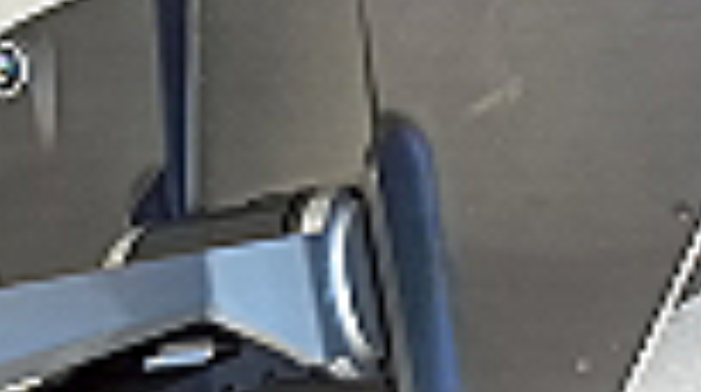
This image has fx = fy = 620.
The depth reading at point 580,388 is 36.4 centimetres.
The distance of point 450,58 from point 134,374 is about 28.0 centimetres.
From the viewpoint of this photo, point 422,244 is 40.2 centimetres away.
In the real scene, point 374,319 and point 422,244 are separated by 5.9 centimetres, point to point.
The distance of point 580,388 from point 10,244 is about 52.2 centimetres.
